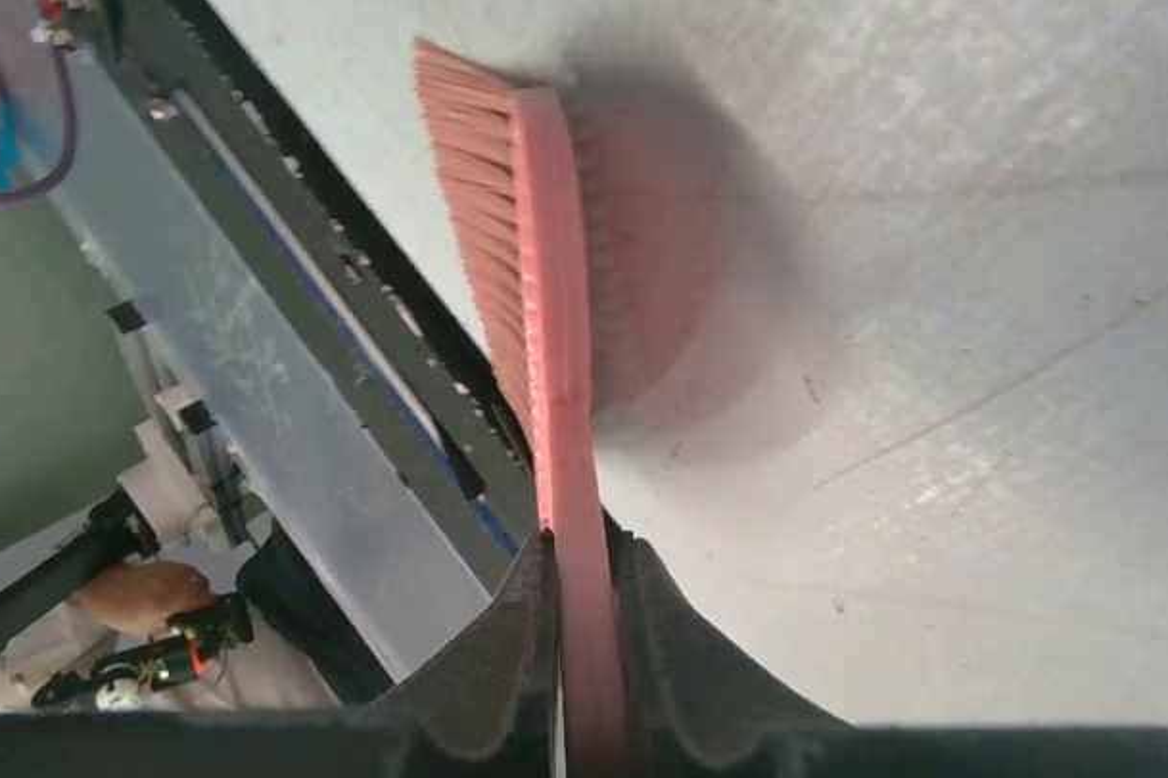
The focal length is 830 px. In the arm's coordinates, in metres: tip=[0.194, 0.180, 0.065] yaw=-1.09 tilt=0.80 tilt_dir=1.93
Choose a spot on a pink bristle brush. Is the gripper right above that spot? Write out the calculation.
Pink bristle brush: at (545, 282)
Spot straight below the gripper: (799, 393)
Error right in the picture ≈ -0.041 m
Error up in the picture ≈ 0.025 m
Picture right, in the arm's axes = (cos(yaw), sin(yaw)) = (cos(-1.09), sin(-1.09)) = (0.462, -0.887)
Picture up, in the arm's axes = (-sin(yaw), cos(yaw)) = (0.887, 0.462)
Move = error right × picture right + error up × picture up = -0.041 × (0.462, -0.887) + 0.025 × (0.887, 0.462) = (0.003, 0.048) m
Goal = tip + move = (0.194, 0.180) + (0.003, 0.048) = (0.197, 0.228) m
Length of the move = √(0.003² + 0.048²) = 0.048 m
Lined up (within 0.02 m)? 0.048 ≥ 0.02, so no
